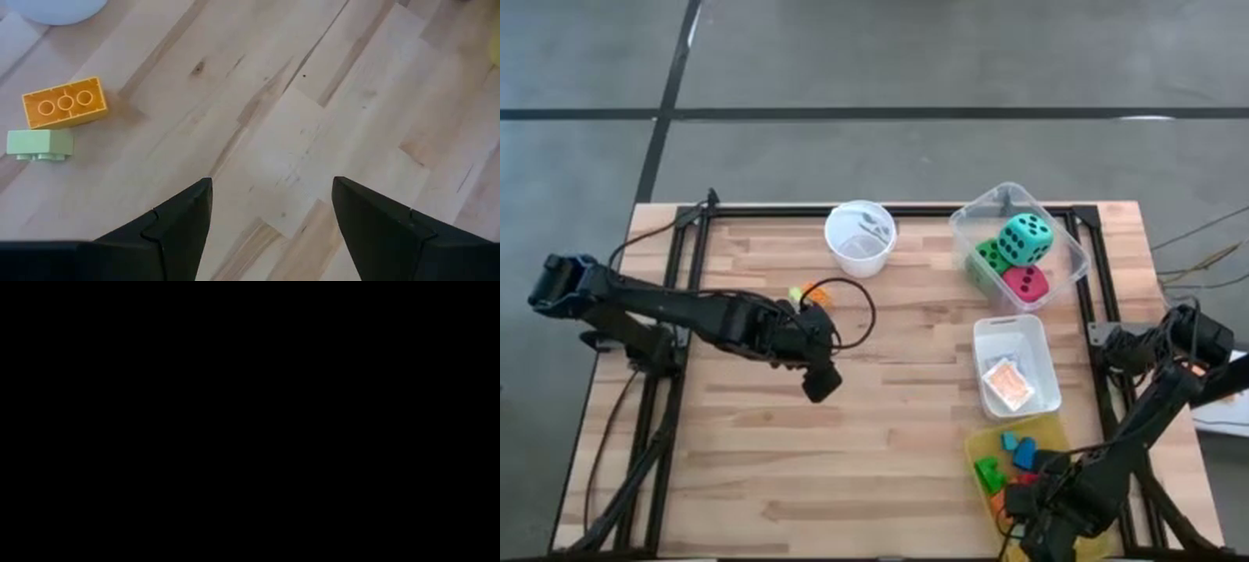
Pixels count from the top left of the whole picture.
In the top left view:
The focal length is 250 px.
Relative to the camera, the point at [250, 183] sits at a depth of 0.246 metres.
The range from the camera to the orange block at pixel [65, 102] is 0.222 metres.
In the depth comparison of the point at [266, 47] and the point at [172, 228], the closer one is the point at [172, 228].
